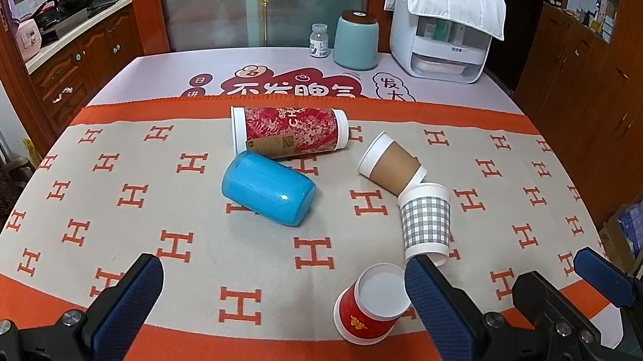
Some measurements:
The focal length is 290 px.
Operator: Suppose the image were accidentally flipped horizontally. Would the blue plastic cup at pixel (267,189) then show up to the right or left of the brown sleeved cup at pixel (392,164)?
Robot: right
Operator: If a caption for this image read 'the blue plastic cup at pixel (267,189) is on the right, the small red paper cup at pixel (369,303) is on the left', would the caption contain an error?
Robot: yes
Operator: Which should a helper touch first if told to work through the objects from left to right in this photo, the tall red patterned cup at pixel (289,133) or the grey checked cup at pixel (426,225)?
Robot: the tall red patterned cup
Operator: For a person standing where the camera is and facing the same way, which hand, right or left, is nearer to the grey checked cup at pixel (426,225)?
Robot: right
